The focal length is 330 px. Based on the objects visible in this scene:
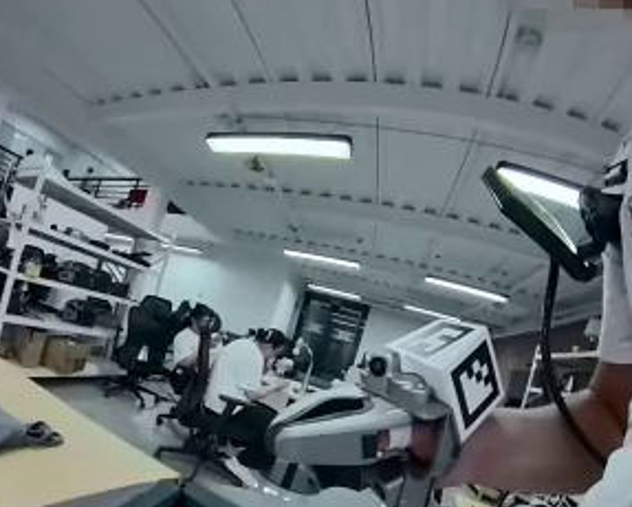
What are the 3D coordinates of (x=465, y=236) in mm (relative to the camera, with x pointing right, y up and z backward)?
(1696, 215, -4023)

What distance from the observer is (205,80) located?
7.988 feet

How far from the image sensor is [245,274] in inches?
203.77

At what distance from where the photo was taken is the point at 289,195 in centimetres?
434.9

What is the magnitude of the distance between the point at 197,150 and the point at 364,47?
88.75 inches

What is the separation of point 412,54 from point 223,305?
13.641 ft

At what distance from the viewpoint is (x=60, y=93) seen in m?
2.52

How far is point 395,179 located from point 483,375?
3428mm

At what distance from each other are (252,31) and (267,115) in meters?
0.89

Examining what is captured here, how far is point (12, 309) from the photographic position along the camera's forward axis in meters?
1.88

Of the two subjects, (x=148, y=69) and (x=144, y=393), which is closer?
(x=148, y=69)

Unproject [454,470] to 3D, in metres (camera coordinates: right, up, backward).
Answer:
(0.134, -0.175, -0.265)

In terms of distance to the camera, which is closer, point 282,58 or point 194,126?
point 282,58

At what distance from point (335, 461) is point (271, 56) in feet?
8.23

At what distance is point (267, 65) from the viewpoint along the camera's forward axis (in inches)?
90.96

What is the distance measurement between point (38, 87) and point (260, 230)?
3.65 m

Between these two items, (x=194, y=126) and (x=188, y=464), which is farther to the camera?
(x=194, y=126)

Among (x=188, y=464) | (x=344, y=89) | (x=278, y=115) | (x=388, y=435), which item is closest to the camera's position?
(x=388, y=435)

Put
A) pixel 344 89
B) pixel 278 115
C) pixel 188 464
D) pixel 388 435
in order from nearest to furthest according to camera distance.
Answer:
1. pixel 388 435
2. pixel 188 464
3. pixel 344 89
4. pixel 278 115

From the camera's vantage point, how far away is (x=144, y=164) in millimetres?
3782

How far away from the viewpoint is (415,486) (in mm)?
257

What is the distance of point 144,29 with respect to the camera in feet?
6.44

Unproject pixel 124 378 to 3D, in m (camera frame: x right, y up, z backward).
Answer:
(-2.054, -1.368, -3.070)
